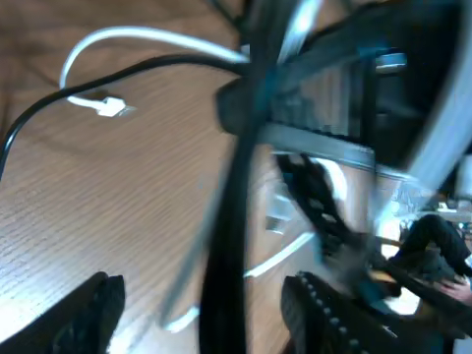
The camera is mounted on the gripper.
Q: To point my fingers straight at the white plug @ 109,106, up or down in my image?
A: Up
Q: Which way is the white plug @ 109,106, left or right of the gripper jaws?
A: Left
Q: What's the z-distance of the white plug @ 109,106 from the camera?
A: Around 9.1 inches
